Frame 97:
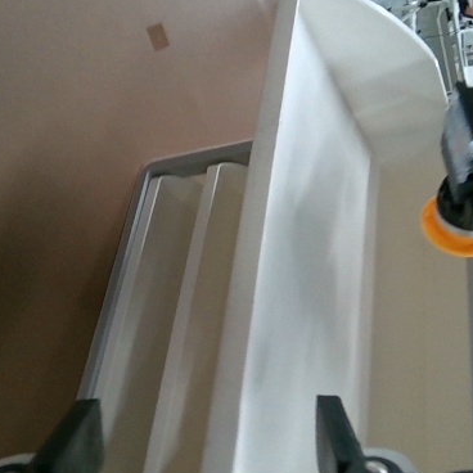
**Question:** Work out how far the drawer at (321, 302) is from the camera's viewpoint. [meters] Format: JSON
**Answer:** {"estimate_m": 0.256}

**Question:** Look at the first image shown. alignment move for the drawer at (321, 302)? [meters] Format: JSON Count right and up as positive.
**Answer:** {"right_m": 0.051, "up_m": 0.016}

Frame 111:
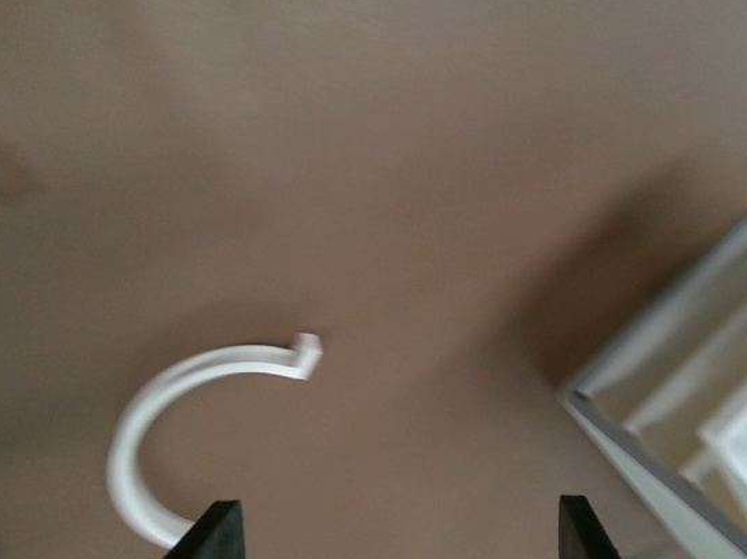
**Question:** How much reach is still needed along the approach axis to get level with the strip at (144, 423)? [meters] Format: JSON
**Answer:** {"estimate_m": 0.183}

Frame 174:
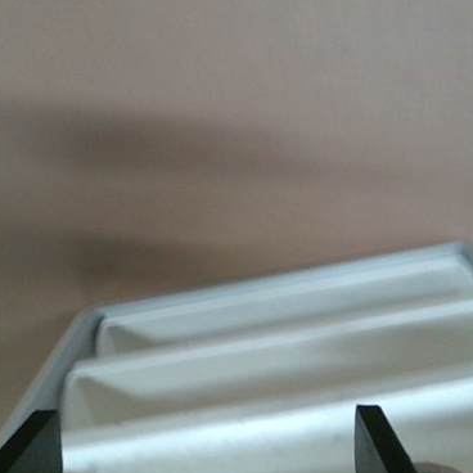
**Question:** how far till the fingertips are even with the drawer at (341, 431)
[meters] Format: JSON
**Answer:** {"estimate_m": 0.048}

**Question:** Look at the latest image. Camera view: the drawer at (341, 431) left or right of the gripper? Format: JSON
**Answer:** {"estimate": "right"}

